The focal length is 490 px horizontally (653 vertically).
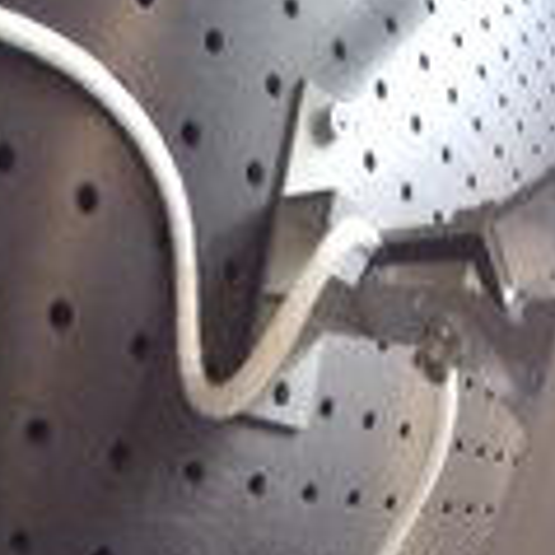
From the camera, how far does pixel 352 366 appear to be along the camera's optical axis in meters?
0.19

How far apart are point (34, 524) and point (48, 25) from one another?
0.10 m

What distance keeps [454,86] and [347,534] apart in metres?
0.17

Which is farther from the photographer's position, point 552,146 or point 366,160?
point 552,146

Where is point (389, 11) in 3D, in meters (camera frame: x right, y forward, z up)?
(0.048, 0.196, 0.086)

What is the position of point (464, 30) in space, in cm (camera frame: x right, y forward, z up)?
(9.8, 23.2, 9.7)

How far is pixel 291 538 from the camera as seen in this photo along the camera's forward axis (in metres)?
0.17

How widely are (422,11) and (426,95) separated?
0.03 m

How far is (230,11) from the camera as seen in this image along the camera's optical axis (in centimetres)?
15.0

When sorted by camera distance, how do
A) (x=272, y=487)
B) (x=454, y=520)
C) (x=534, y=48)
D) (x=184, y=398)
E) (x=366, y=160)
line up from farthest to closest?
(x=534, y=48) > (x=454, y=520) > (x=366, y=160) > (x=272, y=487) > (x=184, y=398)

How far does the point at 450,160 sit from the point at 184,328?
0.15m

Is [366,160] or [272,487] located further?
[366,160]

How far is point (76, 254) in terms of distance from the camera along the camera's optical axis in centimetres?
12.4

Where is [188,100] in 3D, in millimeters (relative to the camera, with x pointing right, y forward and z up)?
(-27, 142, 40)

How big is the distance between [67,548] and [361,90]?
6.26 inches

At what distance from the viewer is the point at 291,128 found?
0.539 feet

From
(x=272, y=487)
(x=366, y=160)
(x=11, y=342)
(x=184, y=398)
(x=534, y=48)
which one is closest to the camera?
(x=11, y=342)

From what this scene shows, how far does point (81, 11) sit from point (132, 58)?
0.02m

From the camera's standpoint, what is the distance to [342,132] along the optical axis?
167 mm

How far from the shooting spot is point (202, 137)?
14.6 cm

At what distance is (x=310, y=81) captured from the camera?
0.17 metres

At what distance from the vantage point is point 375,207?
191 mm

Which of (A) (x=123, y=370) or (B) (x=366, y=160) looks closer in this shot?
(A) (x=123, y=370)
